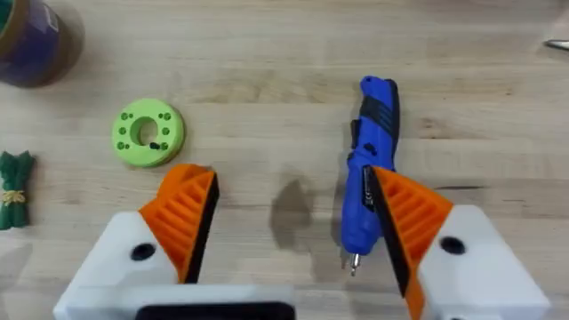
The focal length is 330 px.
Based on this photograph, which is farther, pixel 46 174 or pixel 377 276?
pixel 46 174

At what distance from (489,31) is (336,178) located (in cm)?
26.8

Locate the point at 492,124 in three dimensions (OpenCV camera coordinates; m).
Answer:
(0.246, -0.036, 0.391)

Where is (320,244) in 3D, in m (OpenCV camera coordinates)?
(0.038, 0.107, 0.388)

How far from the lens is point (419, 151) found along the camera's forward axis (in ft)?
1.294

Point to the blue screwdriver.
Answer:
(369, 169)

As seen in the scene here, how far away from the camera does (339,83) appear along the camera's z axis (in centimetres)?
41.7

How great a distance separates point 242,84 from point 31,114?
298 millimetres

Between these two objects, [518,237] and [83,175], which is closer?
[518,237]

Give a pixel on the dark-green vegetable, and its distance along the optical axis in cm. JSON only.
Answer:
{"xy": [16, 186], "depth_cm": 41.8}

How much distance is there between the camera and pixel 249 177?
16.07 inches

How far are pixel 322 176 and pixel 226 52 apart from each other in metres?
0.210

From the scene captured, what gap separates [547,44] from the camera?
398 mm

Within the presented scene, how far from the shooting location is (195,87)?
43.3 cm

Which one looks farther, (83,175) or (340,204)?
(83,175)

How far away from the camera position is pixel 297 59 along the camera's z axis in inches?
16.80

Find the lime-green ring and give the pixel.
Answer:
[146,133]

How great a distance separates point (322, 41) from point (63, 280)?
0.451m

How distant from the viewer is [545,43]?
1.311ft

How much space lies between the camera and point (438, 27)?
16.38 inches
